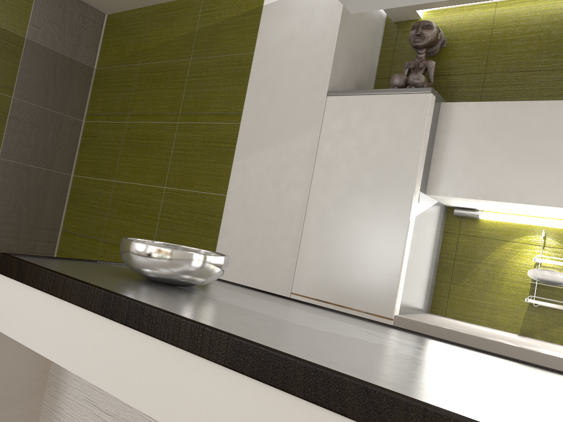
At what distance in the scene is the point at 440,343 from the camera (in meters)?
1.21

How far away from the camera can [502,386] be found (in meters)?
0.85

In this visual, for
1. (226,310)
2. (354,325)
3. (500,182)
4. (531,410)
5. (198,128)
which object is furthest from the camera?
(198,128)

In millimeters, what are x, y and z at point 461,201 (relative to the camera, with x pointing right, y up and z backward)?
(820, 41, -2228)

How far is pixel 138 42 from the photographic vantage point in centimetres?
342

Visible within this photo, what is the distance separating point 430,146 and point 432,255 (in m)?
0.54

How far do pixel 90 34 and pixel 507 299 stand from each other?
3306 millimetres

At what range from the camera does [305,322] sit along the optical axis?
1.14 meters

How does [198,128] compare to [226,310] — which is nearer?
[226,310]

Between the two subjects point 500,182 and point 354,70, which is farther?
point 354,70

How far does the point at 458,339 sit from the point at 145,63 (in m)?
2.64

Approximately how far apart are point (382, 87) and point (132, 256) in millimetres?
1972

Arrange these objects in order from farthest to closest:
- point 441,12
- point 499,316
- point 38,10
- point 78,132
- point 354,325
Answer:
point 78,132 → point 38,10 → point 441,12 → point 499,316 → point 354,325

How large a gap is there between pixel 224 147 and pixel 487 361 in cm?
200

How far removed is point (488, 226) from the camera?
235cm

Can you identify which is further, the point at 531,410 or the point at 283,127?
the point at 283,127

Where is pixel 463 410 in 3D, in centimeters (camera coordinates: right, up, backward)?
(24, -27, -66)

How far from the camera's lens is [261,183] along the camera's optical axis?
102 inches

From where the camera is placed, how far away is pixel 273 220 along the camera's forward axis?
8.23ft

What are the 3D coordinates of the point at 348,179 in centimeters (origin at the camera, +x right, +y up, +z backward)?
(31, 15, -229)

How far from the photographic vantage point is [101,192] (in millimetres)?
3398

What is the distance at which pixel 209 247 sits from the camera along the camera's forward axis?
273 cm

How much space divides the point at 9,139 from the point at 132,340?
2.83 m
